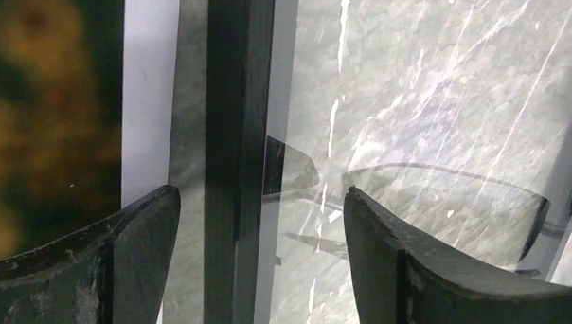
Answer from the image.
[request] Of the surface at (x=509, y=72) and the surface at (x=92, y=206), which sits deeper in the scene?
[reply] The surface at (x=509, y=72), I'd say.
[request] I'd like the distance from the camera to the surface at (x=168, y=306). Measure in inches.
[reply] Approximately 6.8 inches.
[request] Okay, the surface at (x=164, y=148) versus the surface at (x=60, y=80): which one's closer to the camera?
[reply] The surface at (x=60, y=80) is closest.
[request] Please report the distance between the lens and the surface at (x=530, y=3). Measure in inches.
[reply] Maybe 9.4 inches.
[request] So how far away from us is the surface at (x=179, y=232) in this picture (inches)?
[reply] It's 6.3 inches away.
